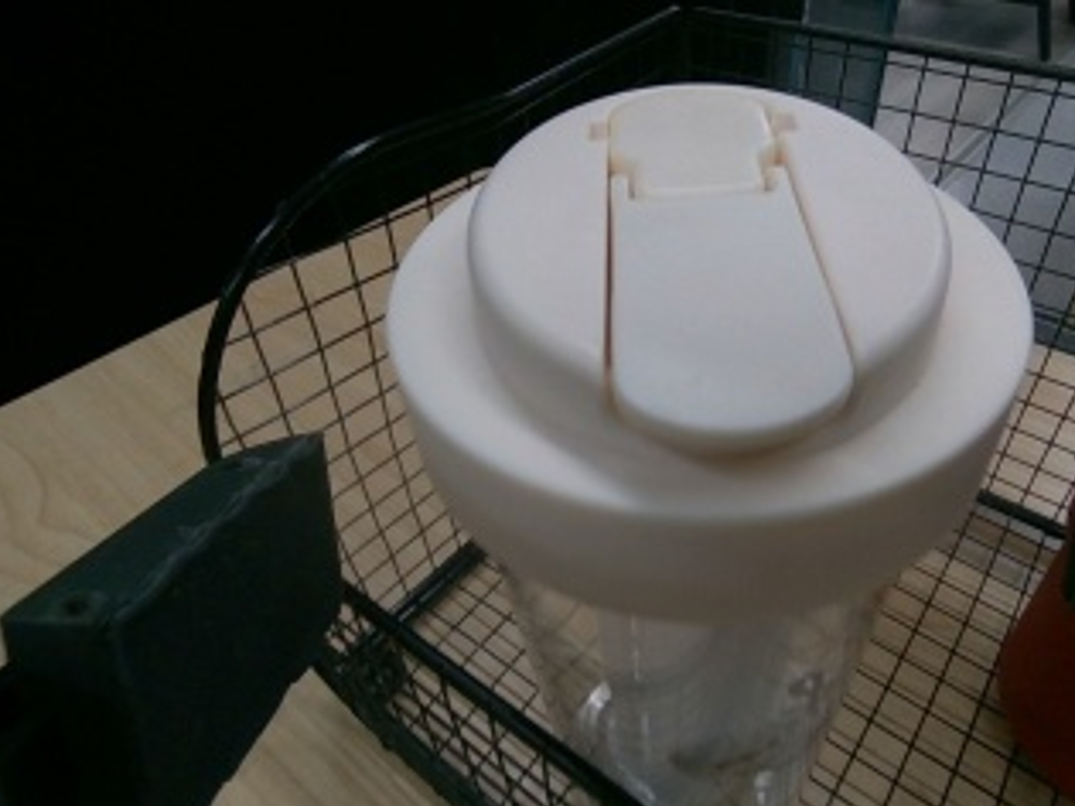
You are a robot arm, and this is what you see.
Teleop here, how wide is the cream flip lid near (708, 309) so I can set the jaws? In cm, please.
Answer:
7.3 cm
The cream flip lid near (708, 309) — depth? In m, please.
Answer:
0.078 m
